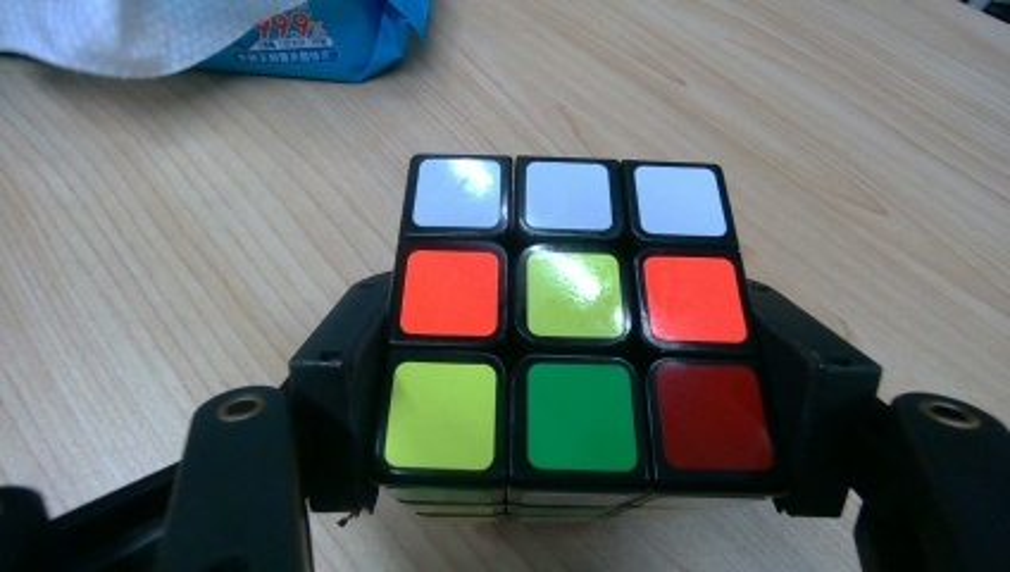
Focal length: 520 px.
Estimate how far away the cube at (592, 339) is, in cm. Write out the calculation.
True size ≈ 5.0 cm
Edge pixels: (390, 335), (756, 343)
Size in the image = √((756 - 390)² + (343 - 335)²) = 366 px
Depth = focal length · true size / size in the image = 520 · 5.0 / 366 = 7.1 cm
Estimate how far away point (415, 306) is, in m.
0.071
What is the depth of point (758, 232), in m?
0.192
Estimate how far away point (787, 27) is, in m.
0.266
